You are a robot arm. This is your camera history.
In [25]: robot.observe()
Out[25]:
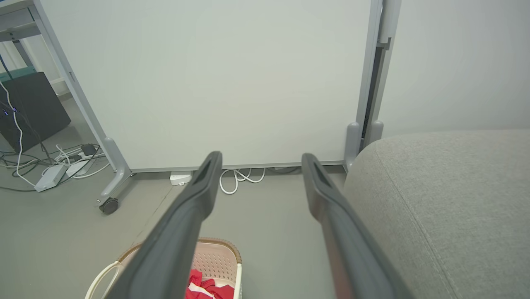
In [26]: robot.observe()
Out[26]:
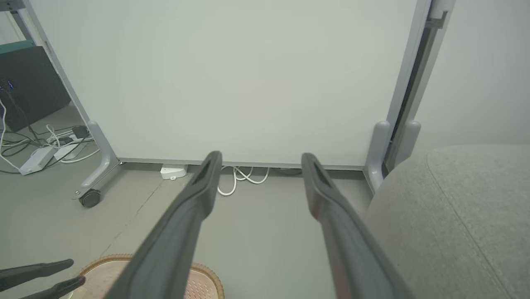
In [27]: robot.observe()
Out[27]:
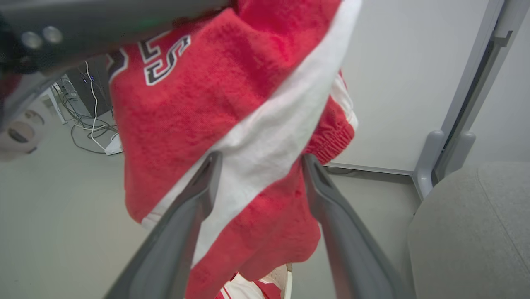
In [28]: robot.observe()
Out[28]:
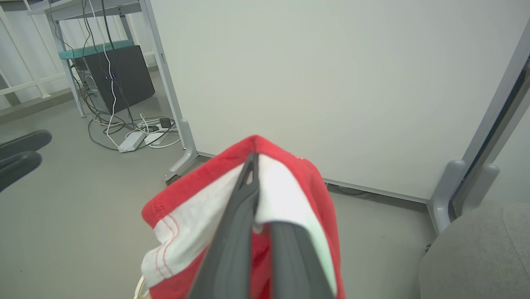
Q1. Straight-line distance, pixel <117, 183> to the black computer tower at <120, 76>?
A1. 118.7 cm

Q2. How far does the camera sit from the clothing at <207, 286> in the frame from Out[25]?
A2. 48.3 cm

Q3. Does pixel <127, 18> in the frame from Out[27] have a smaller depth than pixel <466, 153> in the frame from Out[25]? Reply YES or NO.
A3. YES

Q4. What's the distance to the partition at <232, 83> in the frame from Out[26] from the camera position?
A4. 55.5 cm

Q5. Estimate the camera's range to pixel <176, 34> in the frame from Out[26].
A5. 50.1 cm

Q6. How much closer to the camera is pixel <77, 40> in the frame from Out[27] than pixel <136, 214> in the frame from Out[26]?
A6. 59.3 cm

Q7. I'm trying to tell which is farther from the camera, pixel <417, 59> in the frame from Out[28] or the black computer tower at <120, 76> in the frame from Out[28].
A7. The black computer tower at <120, 76> in the frame from Out[28]

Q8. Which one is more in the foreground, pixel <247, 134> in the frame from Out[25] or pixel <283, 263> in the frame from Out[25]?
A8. Pixel <283, 263> in the frame from Out[25]

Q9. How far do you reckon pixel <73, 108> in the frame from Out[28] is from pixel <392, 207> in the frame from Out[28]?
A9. 265.4 cm

